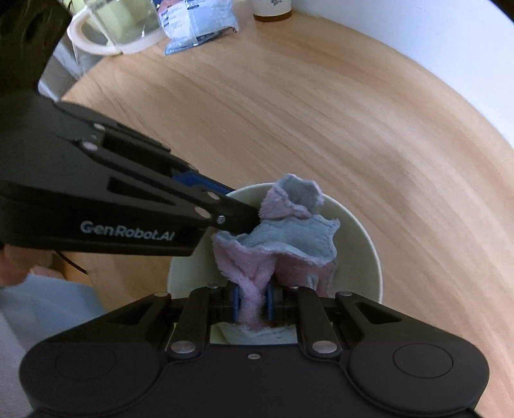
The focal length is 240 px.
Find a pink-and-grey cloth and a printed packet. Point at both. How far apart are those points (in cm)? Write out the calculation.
Pink-and-grey cloth: pixel (289, 238), depth ≈ 11.9 cm
Printed packet: pixel (196, 23), depth ≈ 26.7 cm
Difference in the image plane ≈ 32.7 cm
Depth difference = 26.7 − 11.9 = 14.8 cm
Straight-line distance = √(difference in the image plane² + depth difference²) = √(32.7² + 14.8²) = 35.9 cm
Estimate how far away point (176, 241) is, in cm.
8.4
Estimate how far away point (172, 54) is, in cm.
30.9
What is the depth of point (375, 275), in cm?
10.9
